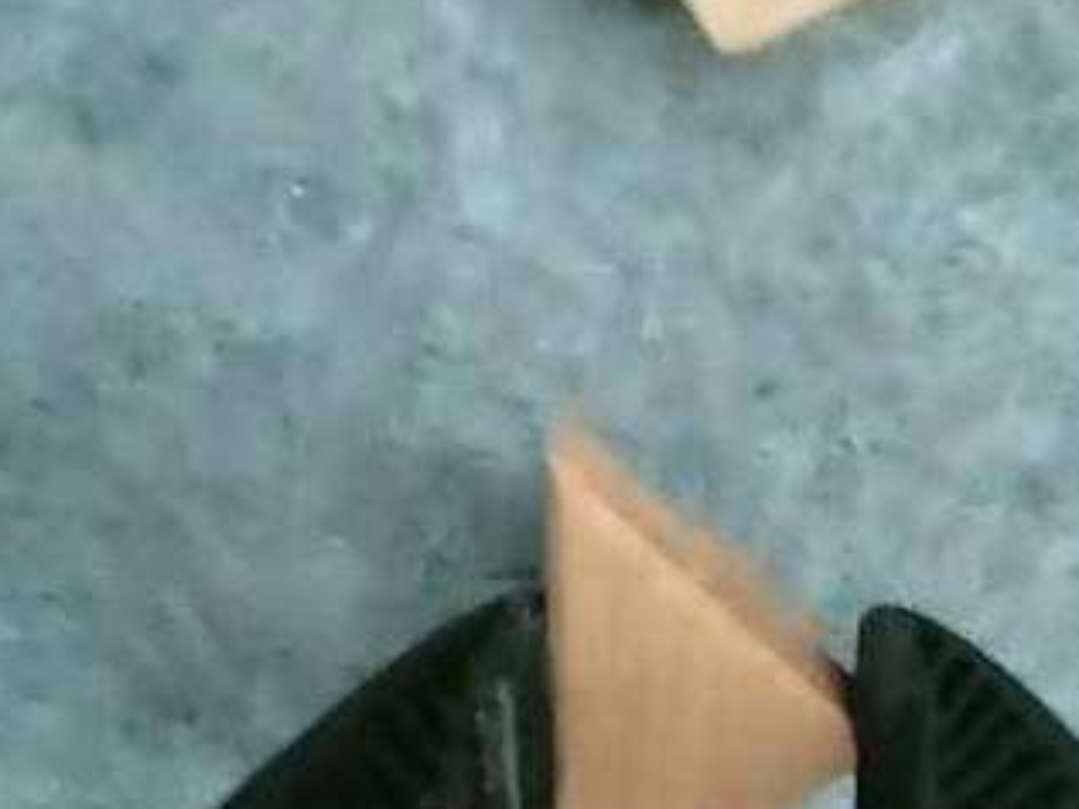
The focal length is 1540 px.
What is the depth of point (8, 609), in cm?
13.8
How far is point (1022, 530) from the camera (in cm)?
12.9
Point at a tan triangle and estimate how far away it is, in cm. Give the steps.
Location: (705, 721)
Edge pixels: (554, 687), (838, 687)
Span in pixels = 838 − 554 = 284 px
Physical span ≈ 2.2 cm
Depth = focal length × physical span ÷ span in pixels = 1540 × 2.2 ÷ 284 = 11.9 cm
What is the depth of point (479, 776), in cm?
10.8
